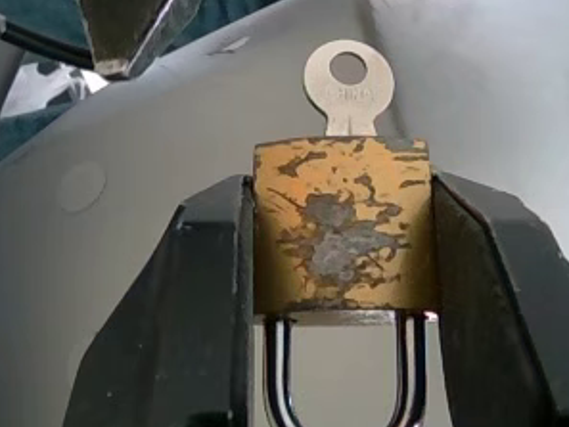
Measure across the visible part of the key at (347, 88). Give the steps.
Real span ≈ 1.4 cm
Opposite edges: (305, 88), (393, 88)
Apparent span = 393 − 305 = 88 px
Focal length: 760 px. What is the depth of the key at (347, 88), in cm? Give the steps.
Depth = focal length × real span / apparent span = 760 × 1.4 / 88 = 12.1 cm
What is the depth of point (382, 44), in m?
0.205
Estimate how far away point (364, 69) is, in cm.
11.7
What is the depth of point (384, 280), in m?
0.091
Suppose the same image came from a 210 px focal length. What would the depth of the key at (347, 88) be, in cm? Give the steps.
Depth = focal length × real span / apparent span = 210 × 1.4 / 88 = 3.3 cm
